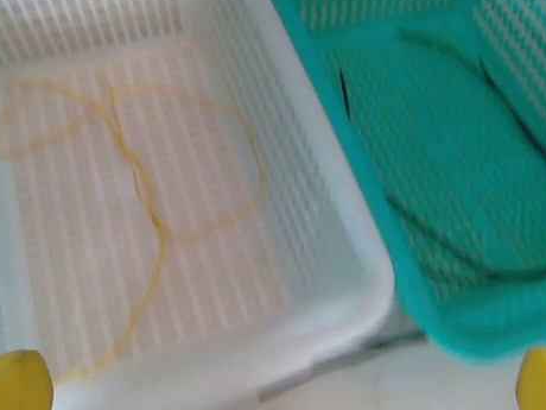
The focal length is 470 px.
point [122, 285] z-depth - 33.9 cm.
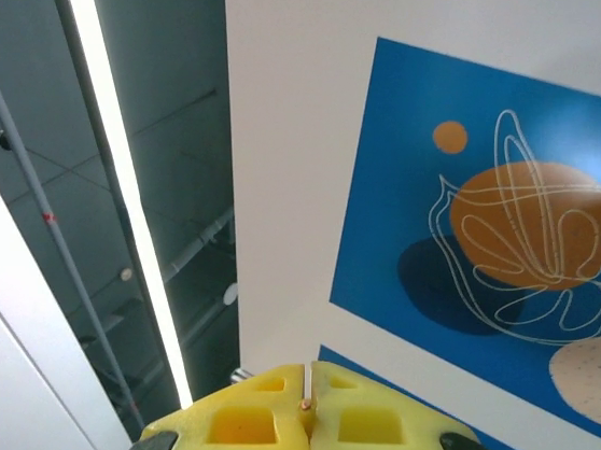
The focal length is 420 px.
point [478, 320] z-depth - 54.5 cm.
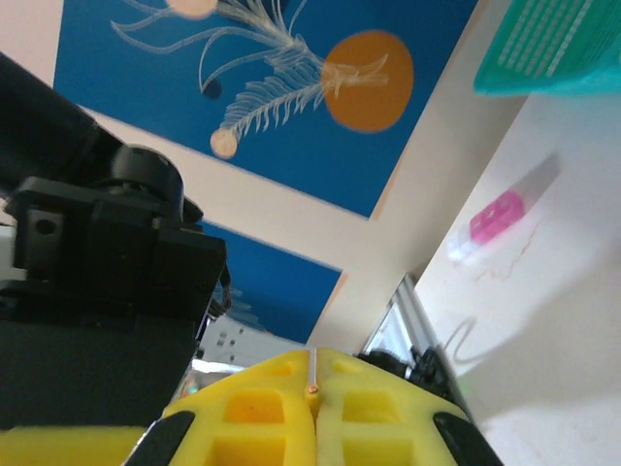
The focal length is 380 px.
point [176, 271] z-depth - 12.9 cm.
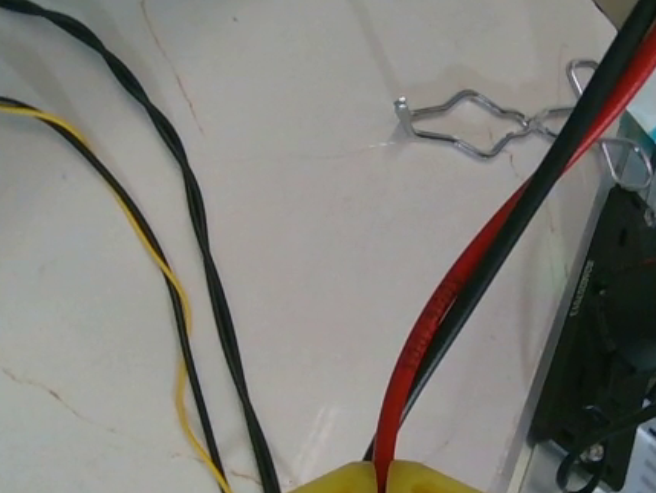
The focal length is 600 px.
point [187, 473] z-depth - 22.5 cm.
